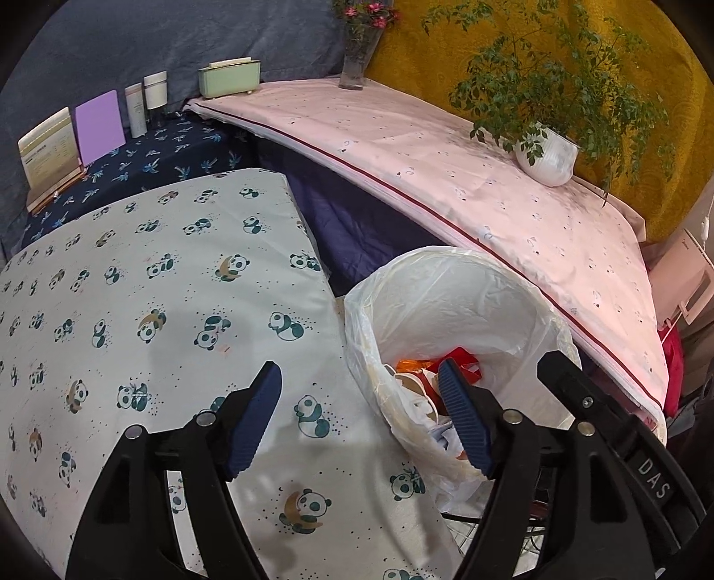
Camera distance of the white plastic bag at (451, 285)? About 33.5 cm.
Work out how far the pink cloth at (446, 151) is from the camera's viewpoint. About 48.4 cm.
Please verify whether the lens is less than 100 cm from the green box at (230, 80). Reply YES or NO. YES.
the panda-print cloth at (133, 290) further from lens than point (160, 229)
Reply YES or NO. NO.
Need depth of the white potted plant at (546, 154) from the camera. About 45.1 cm.
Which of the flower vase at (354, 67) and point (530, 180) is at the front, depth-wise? Point (530, 180).
